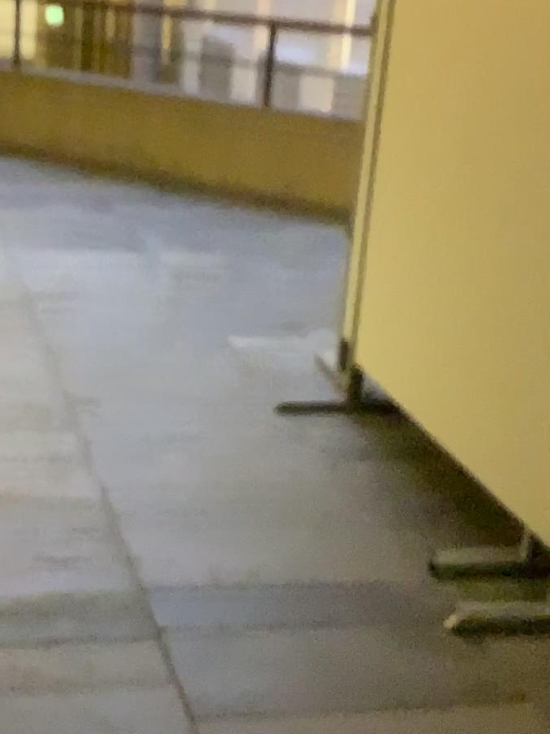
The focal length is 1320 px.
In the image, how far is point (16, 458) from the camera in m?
3.09

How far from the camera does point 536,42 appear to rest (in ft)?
8.58

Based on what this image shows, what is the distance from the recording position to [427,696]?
7.43ft

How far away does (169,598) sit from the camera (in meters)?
2.51

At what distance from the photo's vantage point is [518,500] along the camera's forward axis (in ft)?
8.87

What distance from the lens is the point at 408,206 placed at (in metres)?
3.28

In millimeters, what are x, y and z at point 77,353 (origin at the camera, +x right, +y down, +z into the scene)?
(-591, -38, 3912)

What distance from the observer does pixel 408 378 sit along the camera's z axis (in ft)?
10.9

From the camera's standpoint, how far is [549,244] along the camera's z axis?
2.56 meters

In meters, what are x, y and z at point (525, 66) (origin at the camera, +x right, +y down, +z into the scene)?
(0.50, -0.60, 2.67)

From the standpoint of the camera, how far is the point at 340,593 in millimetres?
2600

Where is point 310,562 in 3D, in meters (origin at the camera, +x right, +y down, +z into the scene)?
(0.07, 0.40, 2.72)
